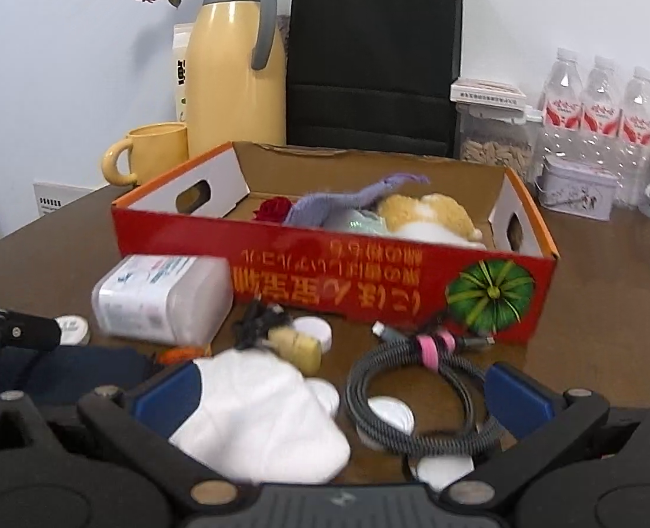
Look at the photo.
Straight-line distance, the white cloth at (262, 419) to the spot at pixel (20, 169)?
145.7cm.

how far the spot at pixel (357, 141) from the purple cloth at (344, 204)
34.7cm.

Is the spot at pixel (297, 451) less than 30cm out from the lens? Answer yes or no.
Yes.

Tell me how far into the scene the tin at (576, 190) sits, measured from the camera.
51.0cm.

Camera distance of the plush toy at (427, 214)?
34.8cm.

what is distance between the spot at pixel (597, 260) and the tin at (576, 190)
14.6cm.

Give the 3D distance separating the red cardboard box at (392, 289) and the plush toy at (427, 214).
9.3cm.

